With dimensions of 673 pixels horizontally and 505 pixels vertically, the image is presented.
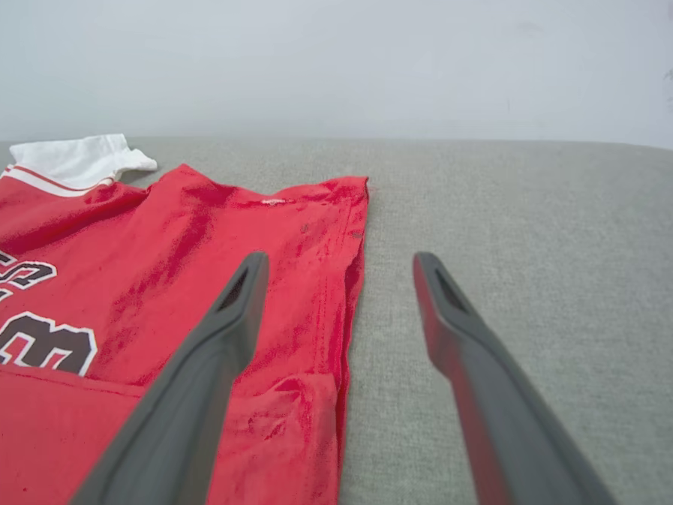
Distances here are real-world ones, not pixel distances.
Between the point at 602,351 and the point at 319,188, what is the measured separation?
0.209 meters

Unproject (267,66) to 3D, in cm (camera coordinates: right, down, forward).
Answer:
(-9.9, -26.9, 51.8)

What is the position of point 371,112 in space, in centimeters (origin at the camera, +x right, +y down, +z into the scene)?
(5.2, -20.9, 53.8)

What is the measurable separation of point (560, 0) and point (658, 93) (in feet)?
0.612

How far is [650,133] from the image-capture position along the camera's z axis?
1.609 ft

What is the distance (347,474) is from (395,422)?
3.1 cm

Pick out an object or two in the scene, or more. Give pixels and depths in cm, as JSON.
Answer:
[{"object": "garment", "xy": [157, 260], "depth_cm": 24.4}]

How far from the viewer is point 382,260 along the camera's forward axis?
0.246 meters

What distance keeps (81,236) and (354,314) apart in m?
0.223

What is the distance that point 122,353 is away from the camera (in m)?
0.205

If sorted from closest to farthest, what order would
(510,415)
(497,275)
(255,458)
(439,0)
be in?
(510,415) → (255,458) → (497,275) → (439,0)

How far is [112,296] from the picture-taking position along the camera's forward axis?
233 mm

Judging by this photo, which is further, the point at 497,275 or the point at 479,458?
the point at 497,275

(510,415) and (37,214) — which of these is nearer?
(510,415)

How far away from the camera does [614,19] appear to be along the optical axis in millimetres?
412

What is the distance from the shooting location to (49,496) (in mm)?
156

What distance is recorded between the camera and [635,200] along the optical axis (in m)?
0.285

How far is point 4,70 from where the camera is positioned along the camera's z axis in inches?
23.38
